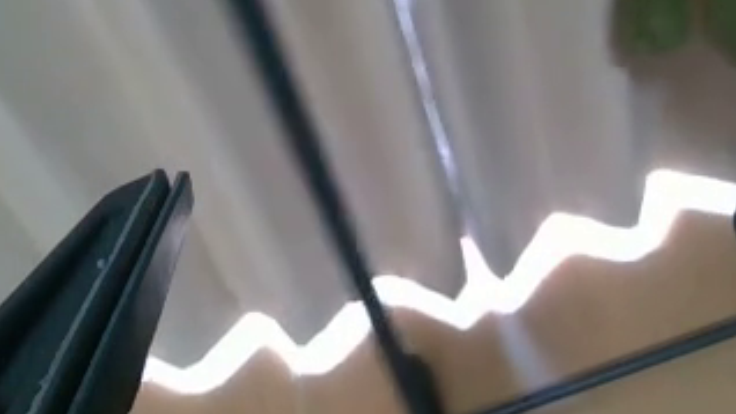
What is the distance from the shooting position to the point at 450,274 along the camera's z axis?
961 mm

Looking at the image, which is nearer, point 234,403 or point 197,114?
point 197,114

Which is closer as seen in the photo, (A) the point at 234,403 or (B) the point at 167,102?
(B) the point at 167,102

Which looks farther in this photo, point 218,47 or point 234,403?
point 234,403

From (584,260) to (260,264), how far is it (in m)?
0.427

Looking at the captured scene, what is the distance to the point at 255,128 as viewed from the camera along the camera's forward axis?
2.606 feet

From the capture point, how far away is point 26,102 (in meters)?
0.727

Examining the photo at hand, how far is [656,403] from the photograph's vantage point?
82.9 cm

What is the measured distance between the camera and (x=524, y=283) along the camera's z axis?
986 mm

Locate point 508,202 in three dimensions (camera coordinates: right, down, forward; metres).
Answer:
(0.176, -0.006, 0.924)

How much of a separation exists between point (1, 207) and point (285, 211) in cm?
30.9

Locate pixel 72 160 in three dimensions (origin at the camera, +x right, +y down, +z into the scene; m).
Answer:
(-0.301, -0.047, 0.783)

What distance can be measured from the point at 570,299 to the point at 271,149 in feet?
1.413

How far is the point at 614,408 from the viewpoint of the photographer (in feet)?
2.762

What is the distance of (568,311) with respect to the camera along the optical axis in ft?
3.100

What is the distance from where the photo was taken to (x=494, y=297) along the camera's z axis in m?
0.985

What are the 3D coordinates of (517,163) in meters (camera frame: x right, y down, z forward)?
(0.181, -0.053, 0.896)

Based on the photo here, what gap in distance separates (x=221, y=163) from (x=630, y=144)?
47.4cm

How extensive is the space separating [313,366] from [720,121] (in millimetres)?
604

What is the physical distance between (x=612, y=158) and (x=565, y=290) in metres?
0.186

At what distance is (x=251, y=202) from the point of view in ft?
2.746
